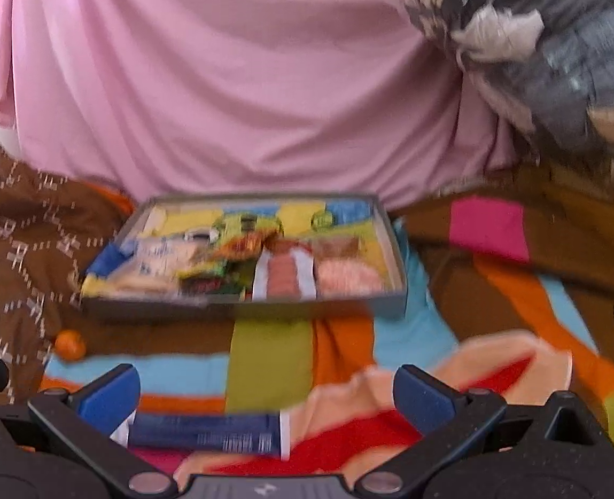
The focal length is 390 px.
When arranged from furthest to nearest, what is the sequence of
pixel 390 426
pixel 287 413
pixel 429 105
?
pixel 429 105, pixel 287 413, pixel 390 426

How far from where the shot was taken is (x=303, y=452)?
0.289 meters

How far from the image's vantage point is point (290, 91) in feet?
1.905

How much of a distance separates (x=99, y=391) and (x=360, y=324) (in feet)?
1.036

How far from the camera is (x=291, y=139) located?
23.12 inches

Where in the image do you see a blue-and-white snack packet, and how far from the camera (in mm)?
(209, 435), 297 mm

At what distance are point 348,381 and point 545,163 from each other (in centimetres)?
54.5

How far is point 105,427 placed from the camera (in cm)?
9.2

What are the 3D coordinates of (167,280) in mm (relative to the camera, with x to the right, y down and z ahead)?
(-149, 33, 406)

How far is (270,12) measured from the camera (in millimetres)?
549

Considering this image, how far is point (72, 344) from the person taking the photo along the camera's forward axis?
350 mm

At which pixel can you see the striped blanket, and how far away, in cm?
(274, 344), 37.2 cm

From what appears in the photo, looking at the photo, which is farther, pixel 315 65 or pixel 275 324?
pixel 315 65

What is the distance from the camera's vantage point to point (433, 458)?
0.201 ft

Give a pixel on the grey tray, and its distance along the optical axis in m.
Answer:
[391,299], 0.379 m

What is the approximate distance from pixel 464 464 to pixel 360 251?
0.402 metres

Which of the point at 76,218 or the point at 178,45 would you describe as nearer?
the point at 76,218

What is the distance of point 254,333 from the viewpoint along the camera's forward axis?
1.252 feet

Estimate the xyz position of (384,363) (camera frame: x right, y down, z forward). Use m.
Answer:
(0.071, 0.101, 0.342)

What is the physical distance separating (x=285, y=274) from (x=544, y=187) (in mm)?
476
